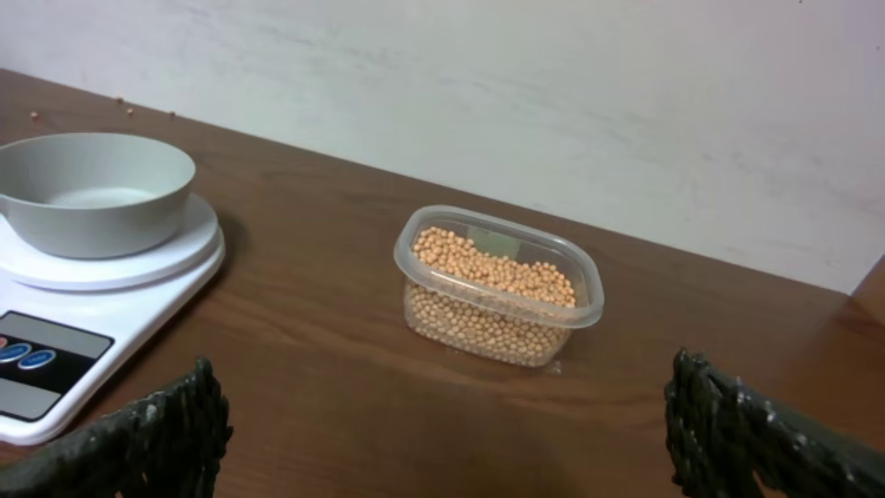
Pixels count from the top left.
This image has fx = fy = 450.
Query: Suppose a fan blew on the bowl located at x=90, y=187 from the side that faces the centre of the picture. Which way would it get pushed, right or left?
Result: left
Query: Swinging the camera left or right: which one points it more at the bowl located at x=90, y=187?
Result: left
